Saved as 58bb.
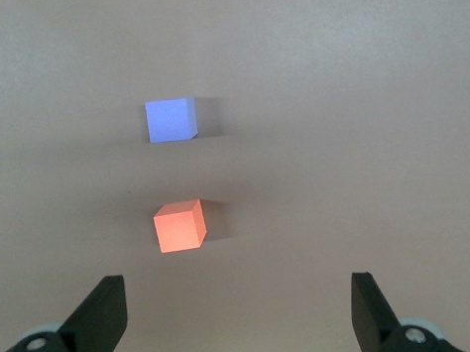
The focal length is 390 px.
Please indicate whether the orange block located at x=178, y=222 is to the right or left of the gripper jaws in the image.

Left.

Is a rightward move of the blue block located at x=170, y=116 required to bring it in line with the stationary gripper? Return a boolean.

True

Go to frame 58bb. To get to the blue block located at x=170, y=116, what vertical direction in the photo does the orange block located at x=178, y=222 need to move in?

Up.

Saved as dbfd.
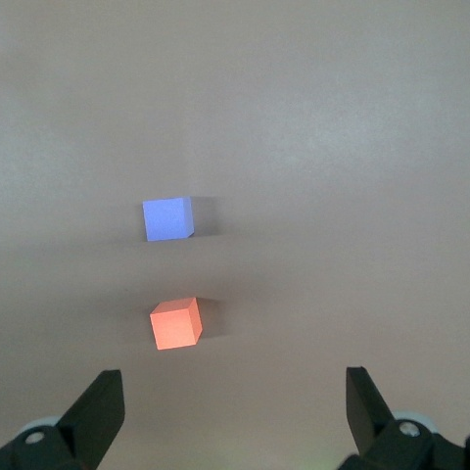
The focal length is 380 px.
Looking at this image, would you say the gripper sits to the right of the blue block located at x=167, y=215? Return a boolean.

True

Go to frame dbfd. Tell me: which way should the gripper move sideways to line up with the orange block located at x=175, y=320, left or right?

Left.

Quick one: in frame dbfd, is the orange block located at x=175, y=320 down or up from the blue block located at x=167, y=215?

Down.

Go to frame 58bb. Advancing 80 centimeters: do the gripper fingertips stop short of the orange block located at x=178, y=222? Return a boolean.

False

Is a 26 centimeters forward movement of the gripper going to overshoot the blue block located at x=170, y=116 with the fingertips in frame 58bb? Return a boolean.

False

